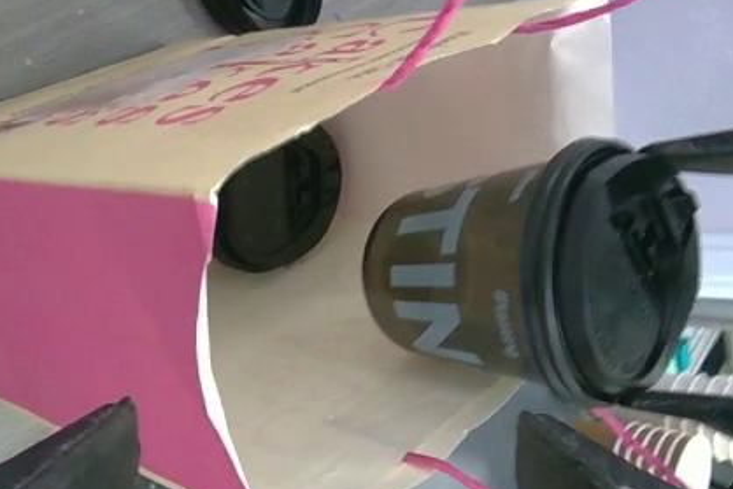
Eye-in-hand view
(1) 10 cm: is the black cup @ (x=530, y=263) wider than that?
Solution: nope
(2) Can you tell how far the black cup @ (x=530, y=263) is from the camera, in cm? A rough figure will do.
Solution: 22 cm
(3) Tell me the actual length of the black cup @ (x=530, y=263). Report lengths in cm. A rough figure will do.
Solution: 11 cm
